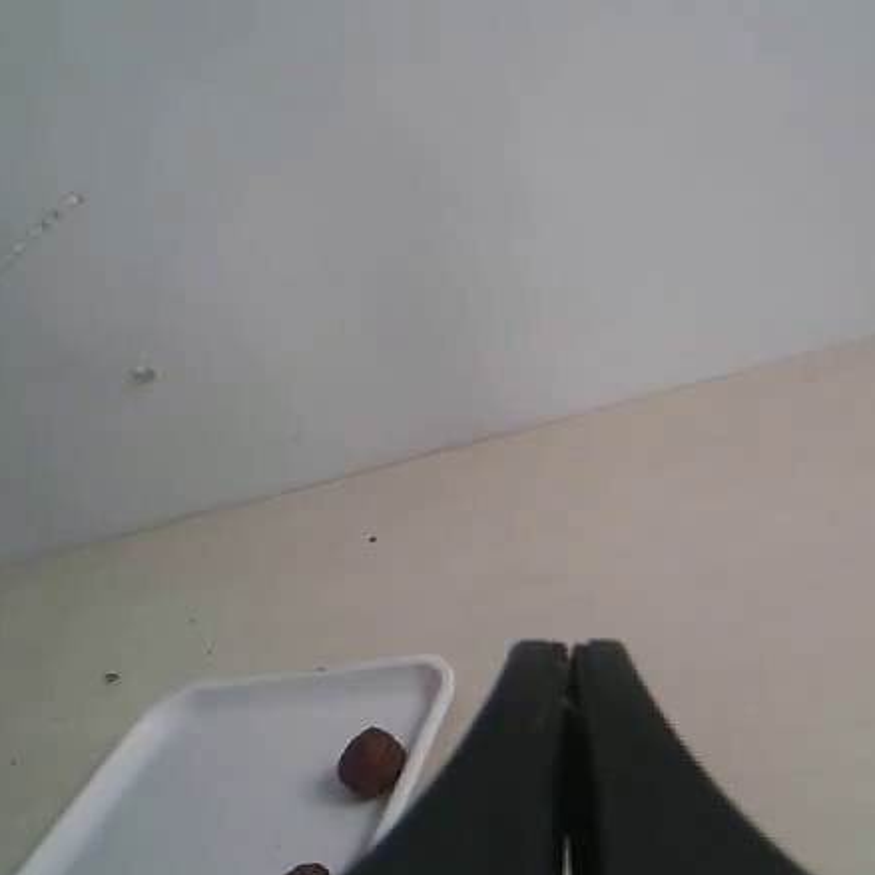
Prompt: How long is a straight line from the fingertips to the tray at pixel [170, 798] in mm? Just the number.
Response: 422

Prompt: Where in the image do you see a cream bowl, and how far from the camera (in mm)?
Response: Not in the image.

